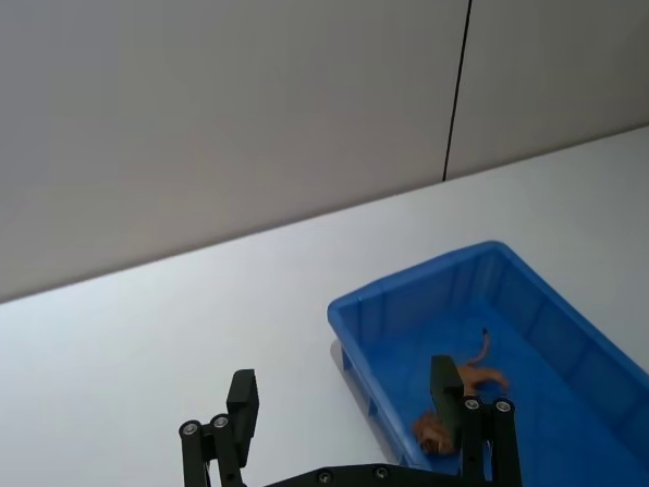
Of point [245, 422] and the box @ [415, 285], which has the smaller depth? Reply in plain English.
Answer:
Depth-wise, of point [245, 422] and the box @ [415, 285], the nearer is point [245, 422].
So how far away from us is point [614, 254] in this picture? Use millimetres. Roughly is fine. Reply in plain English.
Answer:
The camera sees point [614, 254] at a depth of 461 millimeters.
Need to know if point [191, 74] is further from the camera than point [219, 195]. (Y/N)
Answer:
N
